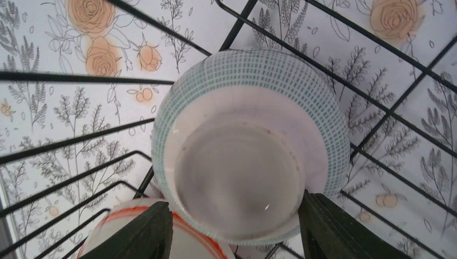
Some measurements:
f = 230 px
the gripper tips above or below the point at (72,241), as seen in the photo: Above.
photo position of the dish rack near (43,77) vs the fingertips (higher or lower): Higher.
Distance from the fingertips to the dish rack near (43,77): 19 centimeters.
